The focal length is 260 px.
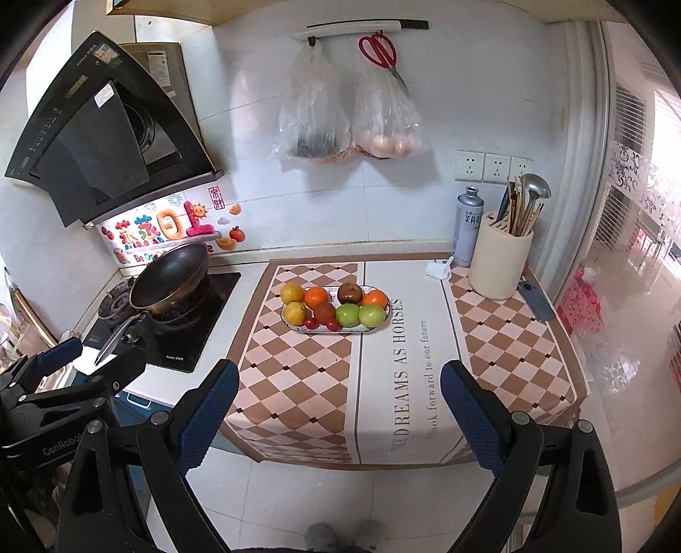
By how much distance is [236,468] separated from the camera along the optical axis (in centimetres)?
102.2

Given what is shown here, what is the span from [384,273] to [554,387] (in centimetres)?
57.6

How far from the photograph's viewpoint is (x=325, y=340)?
2.036ft

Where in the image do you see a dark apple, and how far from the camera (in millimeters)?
(350, 292), 643 millimeters

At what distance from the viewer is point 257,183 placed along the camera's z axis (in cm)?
72.1

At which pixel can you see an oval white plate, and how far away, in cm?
(301,329), 63.8 cm

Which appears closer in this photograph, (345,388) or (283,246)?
(345,388)

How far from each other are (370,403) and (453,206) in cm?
60.1

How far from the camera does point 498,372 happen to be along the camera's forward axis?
1.576 feet

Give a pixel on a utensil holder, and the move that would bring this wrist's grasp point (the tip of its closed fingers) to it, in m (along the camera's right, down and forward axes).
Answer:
(500, 263), offset (0.401, -0.101, 0.432)

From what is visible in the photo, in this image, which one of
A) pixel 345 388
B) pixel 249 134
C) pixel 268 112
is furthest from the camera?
pixel 249 134

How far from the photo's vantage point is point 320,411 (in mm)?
485

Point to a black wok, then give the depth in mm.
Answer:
[170,277], 779 mm

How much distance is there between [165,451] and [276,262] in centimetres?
86.8

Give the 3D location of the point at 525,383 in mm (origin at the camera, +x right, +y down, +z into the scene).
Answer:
(412, 207, 443)

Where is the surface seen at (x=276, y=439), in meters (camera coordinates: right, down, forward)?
(-0.141, 0.339, 0.509)

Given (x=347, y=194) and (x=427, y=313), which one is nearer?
(x=427, y=313)

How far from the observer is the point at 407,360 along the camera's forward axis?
55.0 cm

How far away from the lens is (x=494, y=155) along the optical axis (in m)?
0.576

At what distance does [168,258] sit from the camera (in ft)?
2.571

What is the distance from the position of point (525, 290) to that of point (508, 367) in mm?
282
